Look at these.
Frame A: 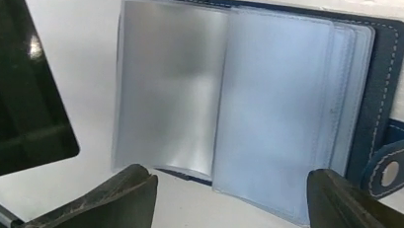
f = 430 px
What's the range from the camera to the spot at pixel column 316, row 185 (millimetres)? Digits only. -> 135
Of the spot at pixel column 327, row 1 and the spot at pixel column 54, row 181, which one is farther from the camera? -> spot at pixel column 54, row 181
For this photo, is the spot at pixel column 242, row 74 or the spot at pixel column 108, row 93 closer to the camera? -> spot at pixel column 242, row 74
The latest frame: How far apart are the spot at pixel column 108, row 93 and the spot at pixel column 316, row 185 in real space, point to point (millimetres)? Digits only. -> 191
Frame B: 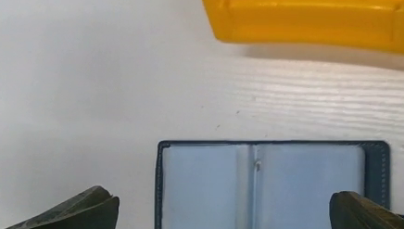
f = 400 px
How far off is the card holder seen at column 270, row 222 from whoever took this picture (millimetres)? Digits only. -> 245
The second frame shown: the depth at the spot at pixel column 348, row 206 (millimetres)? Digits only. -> 124
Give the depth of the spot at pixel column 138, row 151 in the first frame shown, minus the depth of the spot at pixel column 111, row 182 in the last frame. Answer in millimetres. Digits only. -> -54
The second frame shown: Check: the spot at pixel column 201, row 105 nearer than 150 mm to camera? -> Nope.
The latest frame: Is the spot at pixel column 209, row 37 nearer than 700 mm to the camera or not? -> Yep.
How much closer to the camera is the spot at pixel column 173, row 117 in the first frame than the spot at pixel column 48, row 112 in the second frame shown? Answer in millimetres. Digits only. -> 108
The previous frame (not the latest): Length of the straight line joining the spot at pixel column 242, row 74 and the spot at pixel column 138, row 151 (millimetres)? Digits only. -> 87
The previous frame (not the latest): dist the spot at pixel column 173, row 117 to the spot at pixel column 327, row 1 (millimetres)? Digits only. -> 110
